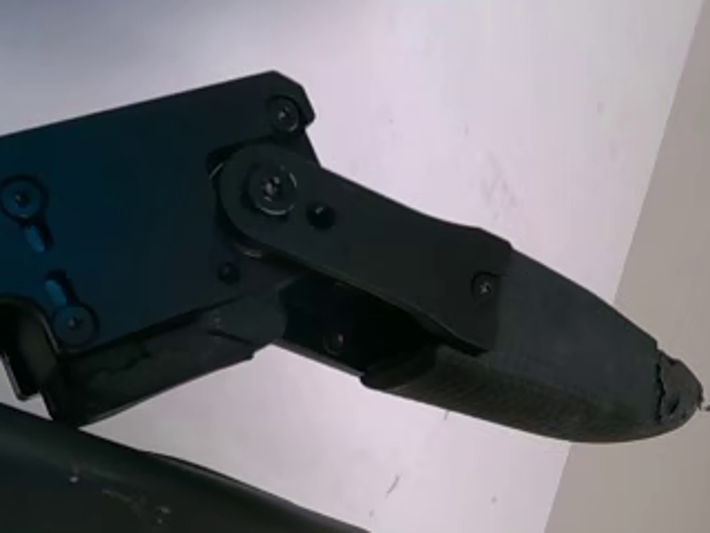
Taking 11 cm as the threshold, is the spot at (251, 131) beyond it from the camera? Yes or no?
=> no
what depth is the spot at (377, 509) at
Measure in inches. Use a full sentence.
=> Along the camera's viewing axis, the spot at (377, 509) is 14.3 in out.
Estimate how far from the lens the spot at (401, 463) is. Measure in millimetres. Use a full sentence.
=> The range from the camera to the spot at (401, 463) is 377 mm.
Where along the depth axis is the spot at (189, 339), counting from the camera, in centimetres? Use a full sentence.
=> In camera coordinates, the spot at (189, 339) has a depth of 8.3 cm.
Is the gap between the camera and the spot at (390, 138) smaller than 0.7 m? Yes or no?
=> yes
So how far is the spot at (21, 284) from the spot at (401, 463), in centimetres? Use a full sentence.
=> In the real scene, the spot at (21, 284) and the spot at (401, 463) are separated by 31.8 cm, point to point.
